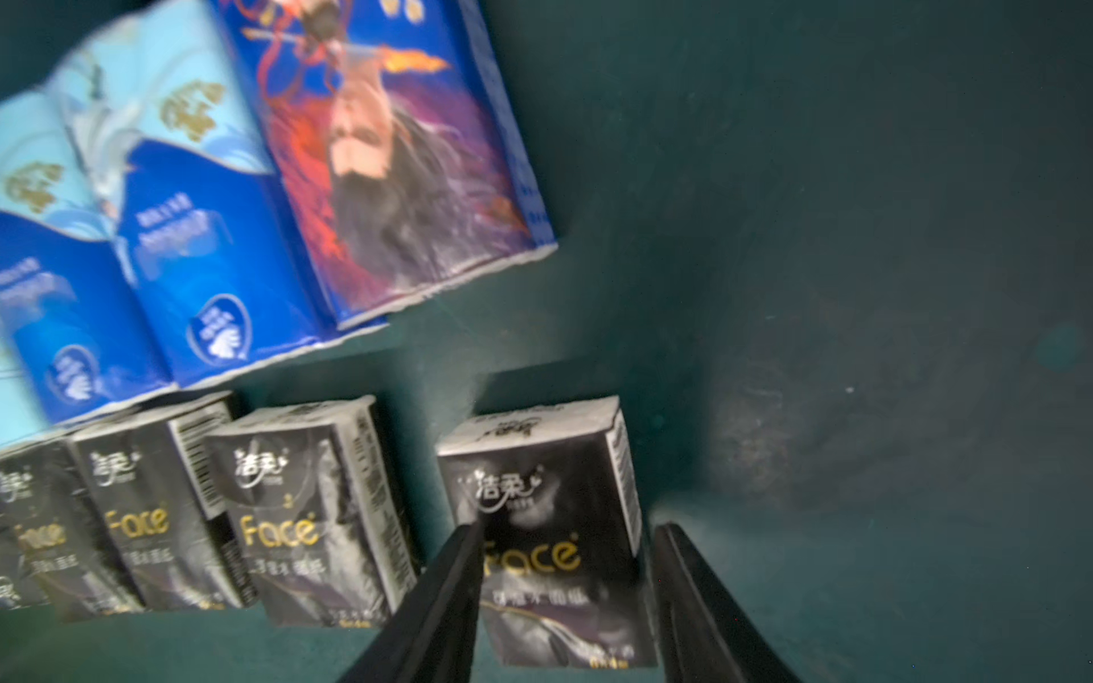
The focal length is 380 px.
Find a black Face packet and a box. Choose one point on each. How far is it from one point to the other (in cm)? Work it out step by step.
Black Face packet: at (142, 463), depth: about 11.6 cm
Box: at (298, 470), depth: about 10.7 cm
Offset in the image plane: about 5.3 cm
Depth offset = 11.6 - 10.7 = 0.9 cm
Total distance = sqrt(offset in the image plane^2 + depth offset^2) = sqrt(5.3^2 + 0.9^2) = 5.4 cm
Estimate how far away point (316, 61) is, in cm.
7.9
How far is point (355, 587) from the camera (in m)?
0.109
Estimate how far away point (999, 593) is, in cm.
10.0
